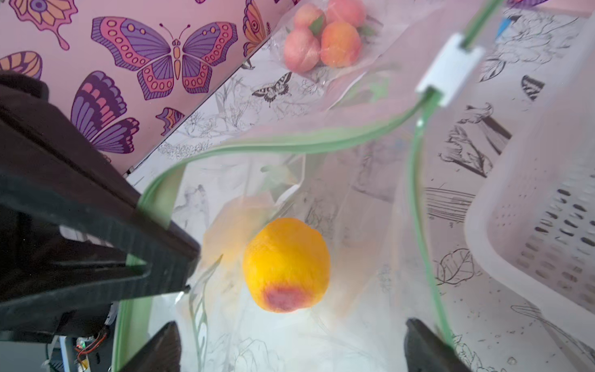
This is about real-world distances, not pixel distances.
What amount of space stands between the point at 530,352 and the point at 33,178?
1.159 feet

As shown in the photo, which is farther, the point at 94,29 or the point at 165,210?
the point at 94,29

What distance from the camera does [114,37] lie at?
506mm

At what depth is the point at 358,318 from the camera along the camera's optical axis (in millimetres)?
300

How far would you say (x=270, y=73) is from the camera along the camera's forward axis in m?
0.563

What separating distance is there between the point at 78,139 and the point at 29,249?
43 millimetres

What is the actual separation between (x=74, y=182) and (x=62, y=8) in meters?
0.556

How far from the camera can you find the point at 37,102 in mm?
93

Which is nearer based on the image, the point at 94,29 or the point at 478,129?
the point at 478,129

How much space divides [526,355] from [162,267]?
31.0cm

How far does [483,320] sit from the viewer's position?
0.266 meters

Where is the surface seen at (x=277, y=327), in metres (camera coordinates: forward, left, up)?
(0.324, 0.024, -0.156)

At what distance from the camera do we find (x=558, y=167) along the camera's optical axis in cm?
29.9

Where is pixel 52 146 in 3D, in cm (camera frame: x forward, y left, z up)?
(8.5, 7.8, 1.2)

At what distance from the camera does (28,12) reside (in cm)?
41.8

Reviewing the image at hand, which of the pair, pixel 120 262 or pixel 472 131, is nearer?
pixel 120 262

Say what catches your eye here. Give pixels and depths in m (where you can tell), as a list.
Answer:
- peach (287, 265): 0.216 m
- white slider (449, 68)

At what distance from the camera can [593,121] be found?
0.315 m
